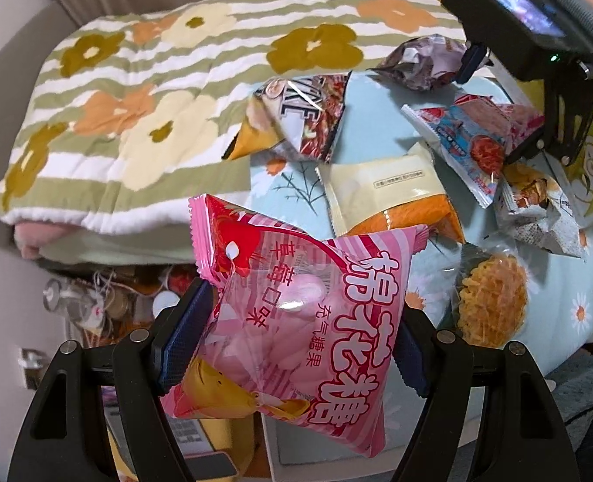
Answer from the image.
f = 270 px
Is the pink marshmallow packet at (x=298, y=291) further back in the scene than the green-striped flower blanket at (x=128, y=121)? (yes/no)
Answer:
no
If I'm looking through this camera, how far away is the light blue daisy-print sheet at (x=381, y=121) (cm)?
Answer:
28.1
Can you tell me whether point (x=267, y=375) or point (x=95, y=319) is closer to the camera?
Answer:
point (x=267, y=375)
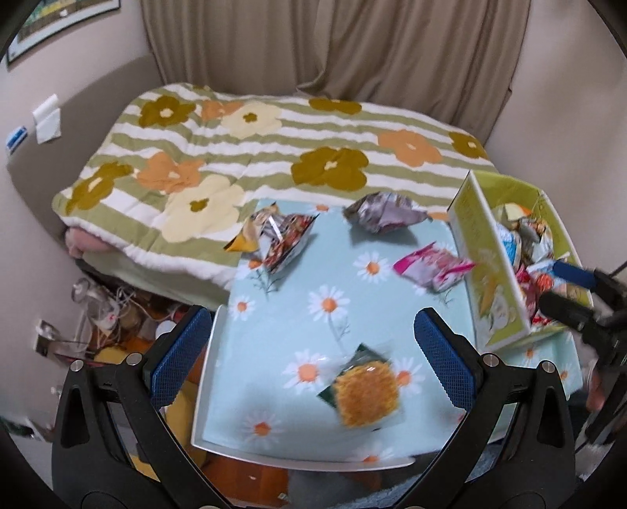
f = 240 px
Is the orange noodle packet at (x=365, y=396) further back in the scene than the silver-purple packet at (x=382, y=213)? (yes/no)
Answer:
no
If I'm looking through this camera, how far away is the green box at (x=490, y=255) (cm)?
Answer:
30.3
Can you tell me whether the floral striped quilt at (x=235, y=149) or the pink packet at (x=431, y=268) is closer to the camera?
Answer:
pink packet
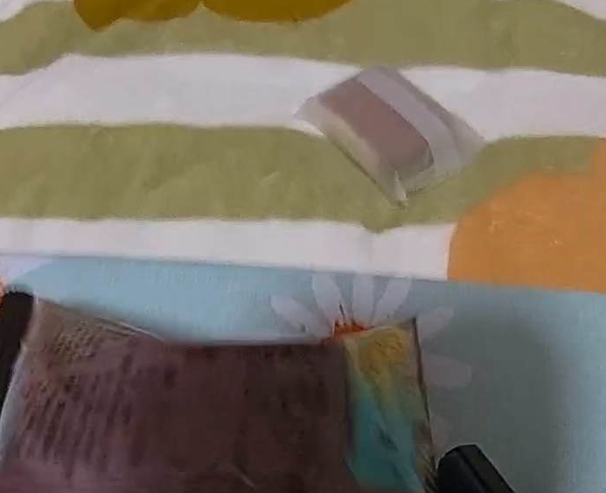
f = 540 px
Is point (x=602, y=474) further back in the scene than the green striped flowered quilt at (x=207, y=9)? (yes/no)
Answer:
no
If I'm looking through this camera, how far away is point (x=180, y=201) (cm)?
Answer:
34.7
